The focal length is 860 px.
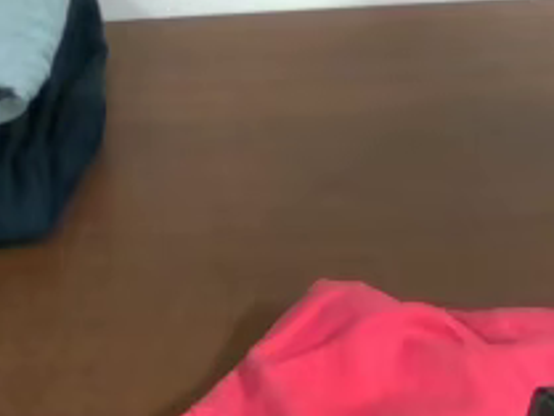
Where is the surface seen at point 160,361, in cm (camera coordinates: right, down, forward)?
(-4.6, 5.9, 33.6)

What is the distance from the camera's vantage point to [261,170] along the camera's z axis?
0.451 m

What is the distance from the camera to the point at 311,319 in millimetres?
326

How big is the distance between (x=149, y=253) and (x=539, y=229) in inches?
6.90

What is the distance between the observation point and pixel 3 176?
1.272 ft

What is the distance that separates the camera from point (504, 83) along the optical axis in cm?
53.4

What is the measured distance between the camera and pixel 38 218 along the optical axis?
381mm

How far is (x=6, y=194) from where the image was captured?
0.383 m

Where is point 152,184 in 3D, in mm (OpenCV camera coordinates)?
(-64, -12, 436)

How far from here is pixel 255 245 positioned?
0.399 metres

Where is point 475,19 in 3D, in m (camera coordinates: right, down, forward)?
(0.131, -0.129, 0.611)

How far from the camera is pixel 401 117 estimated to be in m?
0.499

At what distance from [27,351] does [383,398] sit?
136mm

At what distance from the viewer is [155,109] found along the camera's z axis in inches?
19.60
